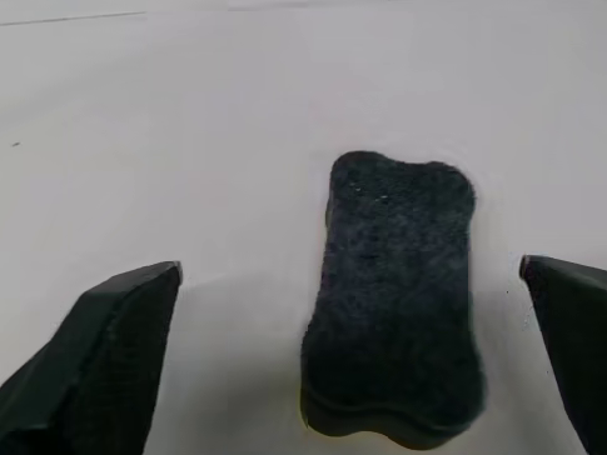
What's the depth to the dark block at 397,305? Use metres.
0.105 m

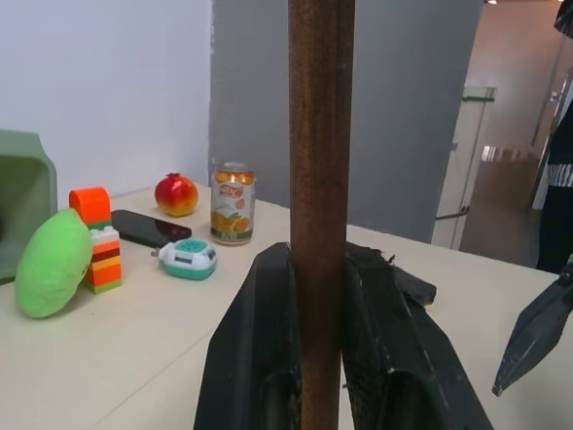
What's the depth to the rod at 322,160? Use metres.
0.077 m

